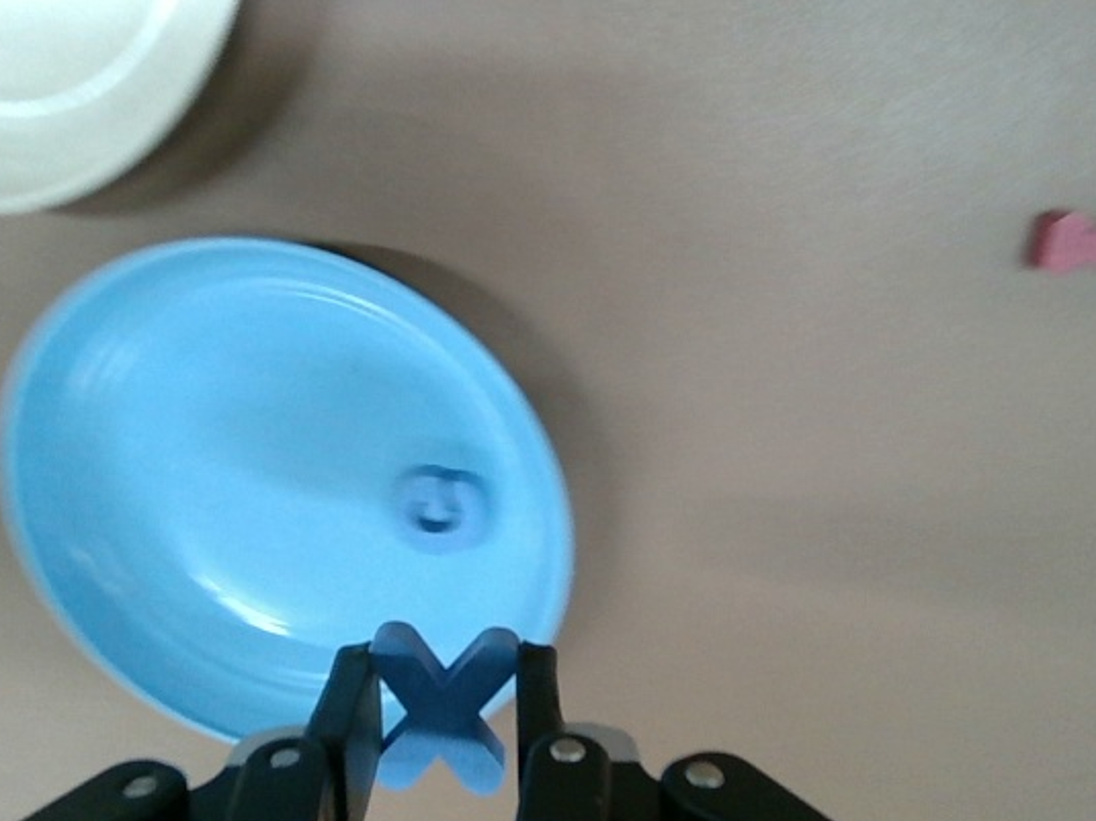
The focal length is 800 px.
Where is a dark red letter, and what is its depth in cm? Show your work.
Pixel: (1090, 242)
Opposite edges: (1084, 268), (1088, 217)
Apparent size = sqrt((1088 - 1084)**2 + (268 - 217)**2) = 51 px
Actual size ~ 1.4 cm
Distance from the camera = focal length * actual size / apparent size = 800 * 1.4 / 51 = 22.0 cm
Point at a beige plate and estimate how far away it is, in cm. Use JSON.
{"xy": [23, 25], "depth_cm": 23.9}
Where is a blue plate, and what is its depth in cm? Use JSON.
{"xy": [205, 435], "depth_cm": 28.0}
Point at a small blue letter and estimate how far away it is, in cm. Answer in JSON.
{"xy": [437, 504], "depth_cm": 27.6}
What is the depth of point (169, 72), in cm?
22.9
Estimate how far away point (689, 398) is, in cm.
25.9
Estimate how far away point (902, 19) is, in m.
0.213
